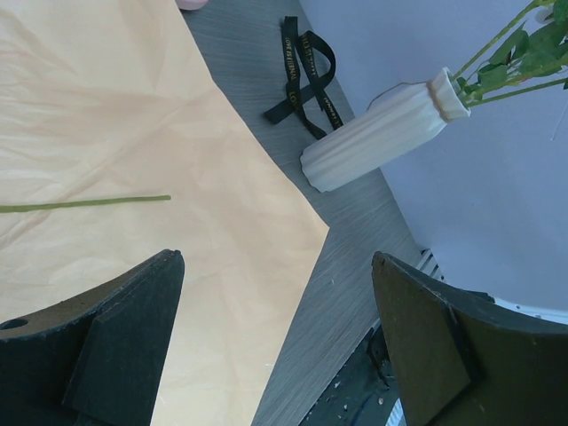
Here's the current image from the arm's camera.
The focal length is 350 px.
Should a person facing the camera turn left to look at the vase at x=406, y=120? Yes
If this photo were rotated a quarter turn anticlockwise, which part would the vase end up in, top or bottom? Top
